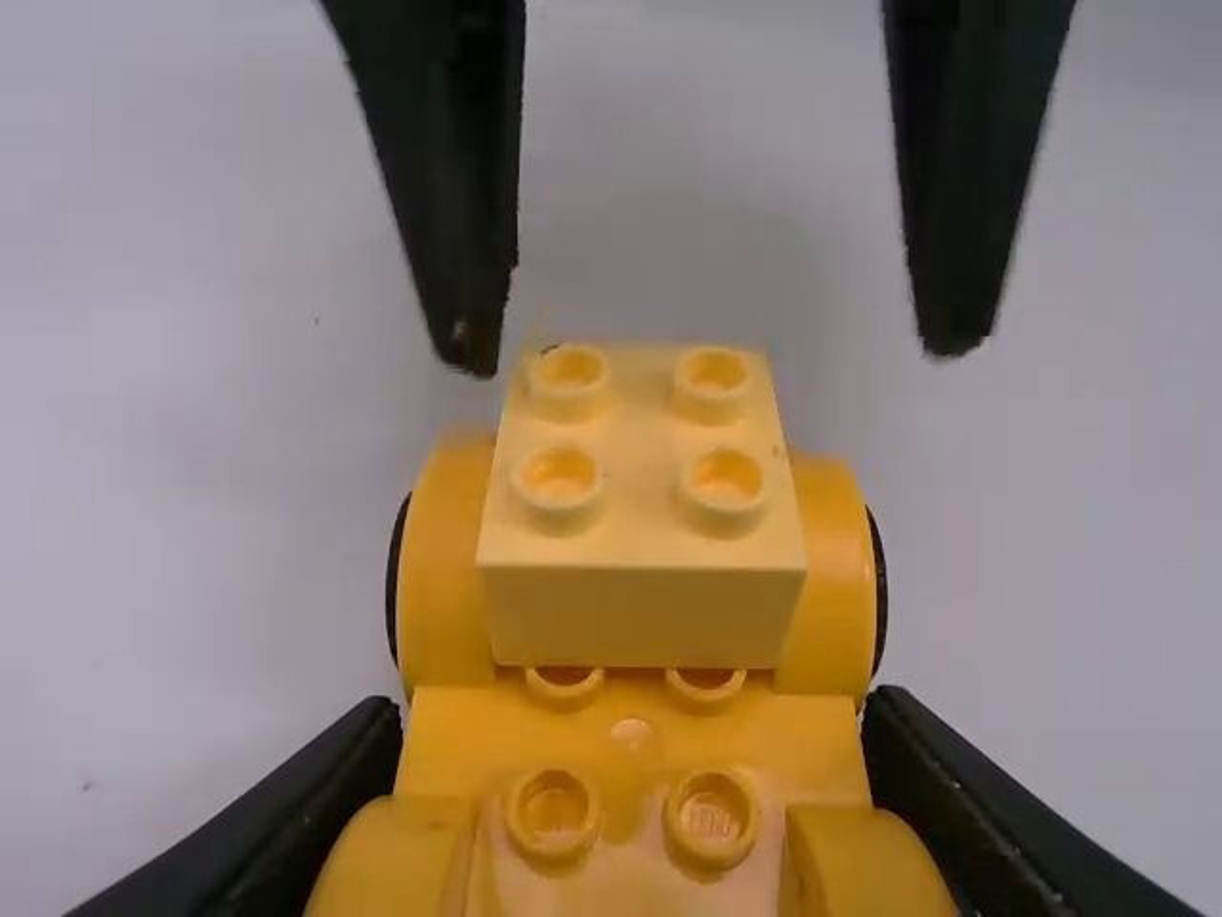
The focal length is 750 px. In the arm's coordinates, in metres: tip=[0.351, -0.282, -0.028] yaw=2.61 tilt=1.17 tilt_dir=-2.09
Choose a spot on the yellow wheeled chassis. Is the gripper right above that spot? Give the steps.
Yellow wheeled chassis: pixel (631, 740)
Where the gripper would land: (631, 736)
Gap right in the image ≈ 0.000 m
Gap up in the image ≈ -0.007 m
Image right, in the arm's axes = (cos(yaw), sin(yaw)) = (cos(2.61), sin(2.61)) = (-0.862, 0.507)
Image up, in the arm's axes = (-sin(yaw), cos(yaw)) = (-0.507, -0.862)
Move = gap right * image right + gap up * image up = 0.000 * (-0.862, 0.507) + (-0.007) * (-0.507, -0.862) = (0.004, 0.006) m
New position = tip + move = (0.351, -0.282) + (0.004, 0.006) = (0.355, -0.276) m
Distance to move = sqrt(0.004^2 + 0.006^2) = 0.007 m
Lined up (within 0.02 m)? 0.007 < 0.02, so yes
